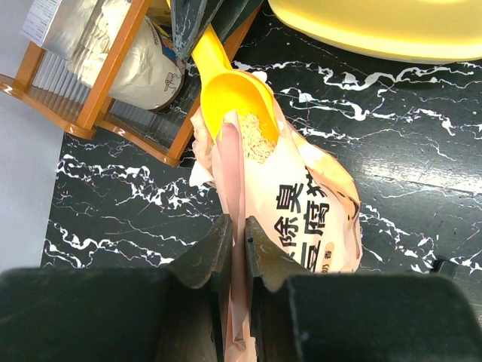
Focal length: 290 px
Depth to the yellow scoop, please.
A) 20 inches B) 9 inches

B

